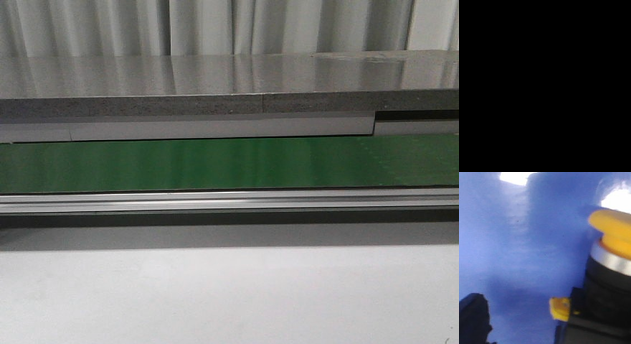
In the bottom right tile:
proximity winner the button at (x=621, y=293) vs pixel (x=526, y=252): The button at (x=621, y=293).
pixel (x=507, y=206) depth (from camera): 12.7 centimeters.
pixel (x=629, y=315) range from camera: 10.4 centimeters.
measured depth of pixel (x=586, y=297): 11.0 centimeters.
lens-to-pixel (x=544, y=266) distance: 13.2 centimeters.
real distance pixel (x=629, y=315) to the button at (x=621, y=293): 1.0 centimeters.
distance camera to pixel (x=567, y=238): 12.7 centimeters.
